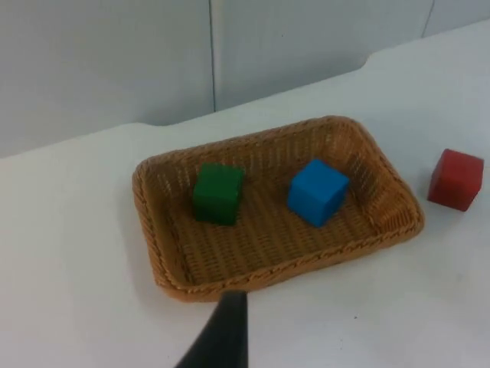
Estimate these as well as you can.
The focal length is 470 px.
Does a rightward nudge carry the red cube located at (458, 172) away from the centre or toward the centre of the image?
Away from the centre
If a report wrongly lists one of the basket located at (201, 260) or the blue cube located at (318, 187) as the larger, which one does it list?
The blue cube
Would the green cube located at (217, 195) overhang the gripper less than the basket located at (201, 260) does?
Yes
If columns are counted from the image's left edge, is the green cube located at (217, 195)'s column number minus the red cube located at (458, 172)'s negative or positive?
Negative
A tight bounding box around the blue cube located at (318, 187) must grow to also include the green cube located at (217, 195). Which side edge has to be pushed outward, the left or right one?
Left
